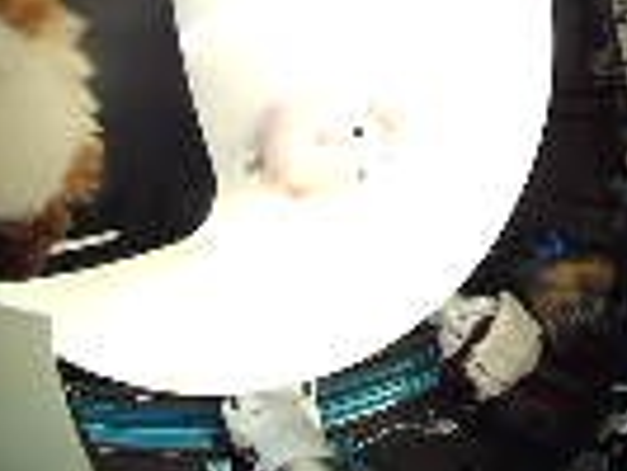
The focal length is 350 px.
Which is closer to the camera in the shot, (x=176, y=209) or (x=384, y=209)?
(x=176, y=209)

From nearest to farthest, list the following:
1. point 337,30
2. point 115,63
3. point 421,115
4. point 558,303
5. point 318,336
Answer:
point 115,63 → point 337,30 → point 421,115 → point 318,336 → point 558,303

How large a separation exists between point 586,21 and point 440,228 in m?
2.113

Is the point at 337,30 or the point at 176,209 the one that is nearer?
the point at 176,209

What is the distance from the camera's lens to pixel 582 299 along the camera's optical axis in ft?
4.085

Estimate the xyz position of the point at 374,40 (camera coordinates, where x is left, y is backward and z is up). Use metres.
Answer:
(-0.069, -0.385, 0.233)

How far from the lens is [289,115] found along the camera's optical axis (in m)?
0.314

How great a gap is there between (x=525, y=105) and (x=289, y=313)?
474mm

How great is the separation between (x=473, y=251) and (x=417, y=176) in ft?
0.556

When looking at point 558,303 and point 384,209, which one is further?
point 558,303

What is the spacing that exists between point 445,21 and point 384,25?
106 mm

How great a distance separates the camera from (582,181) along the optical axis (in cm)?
173.7

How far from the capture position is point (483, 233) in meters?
0.540

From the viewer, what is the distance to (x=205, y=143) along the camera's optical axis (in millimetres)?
251

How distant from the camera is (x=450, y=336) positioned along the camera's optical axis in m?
1.334

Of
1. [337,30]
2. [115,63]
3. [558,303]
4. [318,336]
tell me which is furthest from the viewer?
[558,303]

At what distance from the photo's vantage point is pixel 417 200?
1.567ft

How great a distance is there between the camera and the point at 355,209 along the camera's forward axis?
454 mm

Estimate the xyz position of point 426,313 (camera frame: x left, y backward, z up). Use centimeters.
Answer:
(-15.4, -54.4, -12.2)

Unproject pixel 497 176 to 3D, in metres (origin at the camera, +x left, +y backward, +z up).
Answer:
(-0.283, -0.518, 0.072)

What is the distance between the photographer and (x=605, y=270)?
113.0 centimetres

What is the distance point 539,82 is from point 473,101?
17.1 centimetres

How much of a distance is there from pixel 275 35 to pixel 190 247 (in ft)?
0.822
